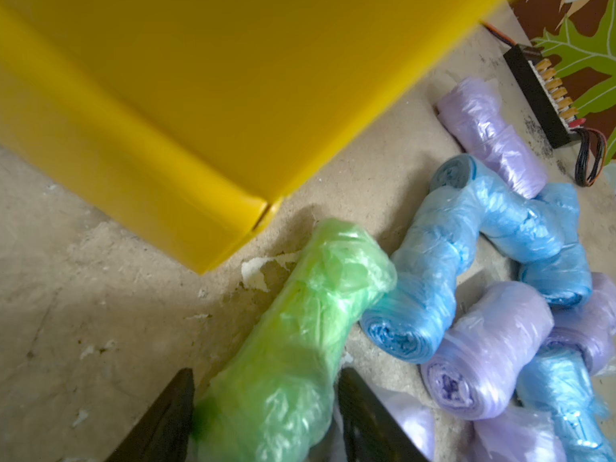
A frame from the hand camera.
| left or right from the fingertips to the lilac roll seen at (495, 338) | right |
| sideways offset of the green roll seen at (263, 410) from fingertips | left 2 millimeters |
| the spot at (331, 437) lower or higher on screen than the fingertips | lower |
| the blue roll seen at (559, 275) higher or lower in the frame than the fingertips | higher |
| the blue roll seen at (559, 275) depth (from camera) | 200 millimeters |
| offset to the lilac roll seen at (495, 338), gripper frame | right 123 millimeters; down 27 millimeters; forward 44 millimeters |
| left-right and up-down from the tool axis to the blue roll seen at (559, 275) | right 216 millimeters; down 29 millimeters |
